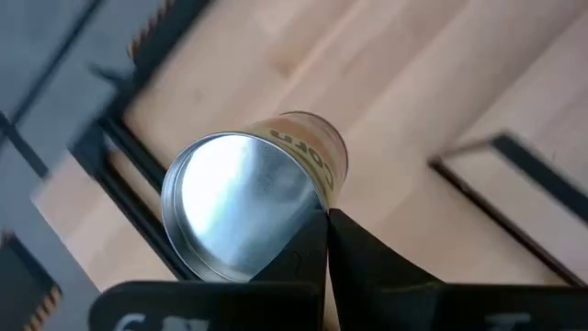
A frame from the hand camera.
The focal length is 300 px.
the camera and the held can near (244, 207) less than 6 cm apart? no
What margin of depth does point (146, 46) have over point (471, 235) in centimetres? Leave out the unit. 7
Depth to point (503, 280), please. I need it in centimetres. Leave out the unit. 30
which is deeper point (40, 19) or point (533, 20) point (40, 19)
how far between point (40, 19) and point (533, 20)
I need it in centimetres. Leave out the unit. 177
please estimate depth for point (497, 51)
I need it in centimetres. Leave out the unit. 30
